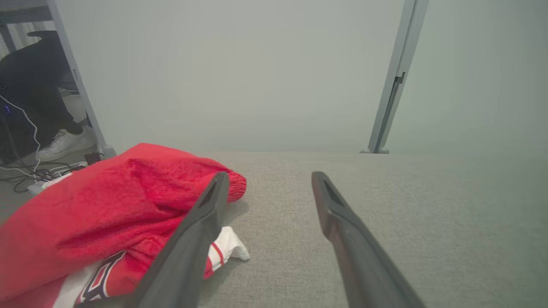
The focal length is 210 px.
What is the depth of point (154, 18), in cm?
56.2
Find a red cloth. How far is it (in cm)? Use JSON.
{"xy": [113, 210], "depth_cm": 17.2}
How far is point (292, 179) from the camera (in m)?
0.356
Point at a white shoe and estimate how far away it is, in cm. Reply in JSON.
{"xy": [69, 142], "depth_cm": 112.0}
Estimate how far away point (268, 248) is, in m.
0.236
